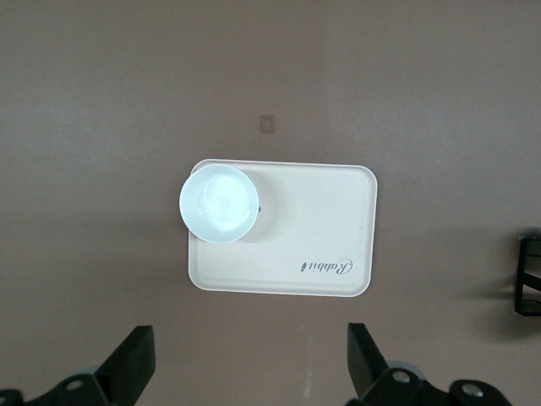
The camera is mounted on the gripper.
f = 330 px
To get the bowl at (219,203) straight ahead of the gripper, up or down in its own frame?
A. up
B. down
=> A. up
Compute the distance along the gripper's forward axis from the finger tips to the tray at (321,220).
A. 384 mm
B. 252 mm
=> A. 384 mm
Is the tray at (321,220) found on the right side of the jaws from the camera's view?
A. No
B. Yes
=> B. Yes
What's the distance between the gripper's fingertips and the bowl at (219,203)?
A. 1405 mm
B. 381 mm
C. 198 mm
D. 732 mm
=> B. 381 mm
